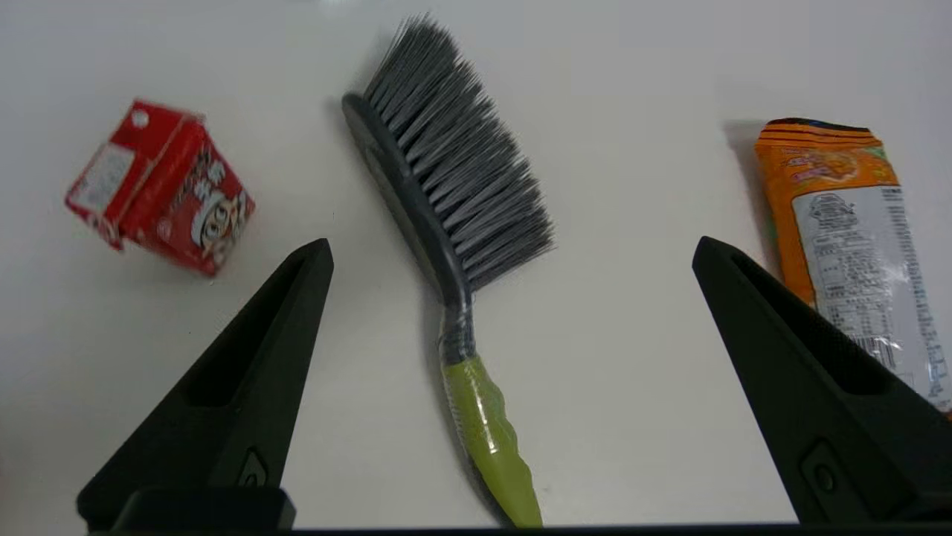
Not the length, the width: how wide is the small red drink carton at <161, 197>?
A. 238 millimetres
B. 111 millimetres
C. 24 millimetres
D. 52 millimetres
D. 52 millimetres
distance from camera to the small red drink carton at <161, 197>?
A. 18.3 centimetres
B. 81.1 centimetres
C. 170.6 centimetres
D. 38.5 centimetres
A. 18.3 centimetres
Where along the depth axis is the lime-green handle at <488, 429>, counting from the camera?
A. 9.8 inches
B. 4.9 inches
A. 9.8 inches
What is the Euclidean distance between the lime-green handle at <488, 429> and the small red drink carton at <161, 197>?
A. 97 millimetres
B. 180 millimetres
B. 180 millimetres
